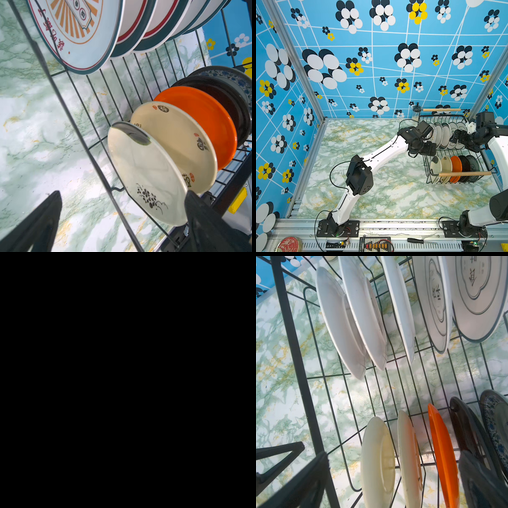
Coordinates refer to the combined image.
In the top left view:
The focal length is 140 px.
Right now, the outermost cream plate at (145,172) is 10.6 cm from the gripper tips.
